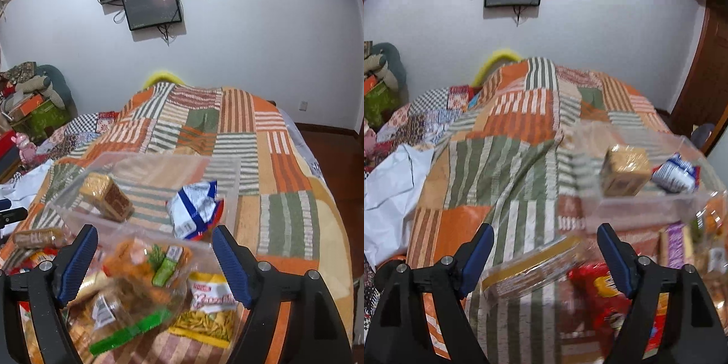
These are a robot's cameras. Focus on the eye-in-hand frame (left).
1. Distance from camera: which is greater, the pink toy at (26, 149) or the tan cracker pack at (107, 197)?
The pink toy is the more distant one.
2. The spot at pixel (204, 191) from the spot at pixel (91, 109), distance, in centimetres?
Looks like 174.2 cm.
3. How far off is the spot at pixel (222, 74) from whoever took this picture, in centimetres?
About 130.8 cm from the camera.
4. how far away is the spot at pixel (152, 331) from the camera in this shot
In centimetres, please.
I'd estimate 15.2 cm.
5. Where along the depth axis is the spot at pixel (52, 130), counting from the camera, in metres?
1.079 m, roughly.
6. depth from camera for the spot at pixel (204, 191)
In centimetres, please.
Close to 24.9 cm.
